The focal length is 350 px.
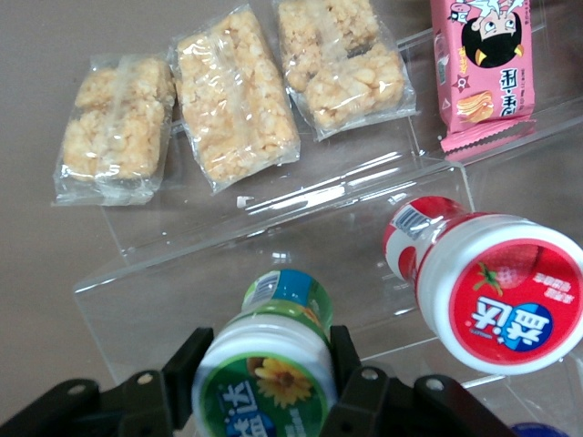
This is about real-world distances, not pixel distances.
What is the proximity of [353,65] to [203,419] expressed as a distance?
0.668 ft

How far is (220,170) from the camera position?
0.227m

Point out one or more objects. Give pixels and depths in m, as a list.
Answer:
- green gum [266, 387]: 0.119 m
- red-capped bottle [499, 291]: 0.115 m

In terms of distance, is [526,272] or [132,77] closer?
[526,272]

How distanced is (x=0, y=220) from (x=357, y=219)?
0.960 ft

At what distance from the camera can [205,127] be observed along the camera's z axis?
0.772 ft

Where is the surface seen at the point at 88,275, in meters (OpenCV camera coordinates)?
(-0.174, 0.047, 0.293)

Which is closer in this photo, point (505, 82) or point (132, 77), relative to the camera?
point (505, 82)

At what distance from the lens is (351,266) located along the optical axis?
0.942ft

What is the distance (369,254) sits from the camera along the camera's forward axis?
0.936 ft

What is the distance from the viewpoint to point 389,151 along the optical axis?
0.271m

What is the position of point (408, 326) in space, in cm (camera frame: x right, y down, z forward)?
(9.5, 9.1, 29.5)

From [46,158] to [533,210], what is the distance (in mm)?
393

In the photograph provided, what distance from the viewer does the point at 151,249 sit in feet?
0.938

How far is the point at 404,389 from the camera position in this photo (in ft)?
0.347

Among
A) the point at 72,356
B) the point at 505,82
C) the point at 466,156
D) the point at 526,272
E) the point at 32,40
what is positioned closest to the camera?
the point at 526,272

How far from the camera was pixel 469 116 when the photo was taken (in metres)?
0.208

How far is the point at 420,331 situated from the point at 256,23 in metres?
0.270
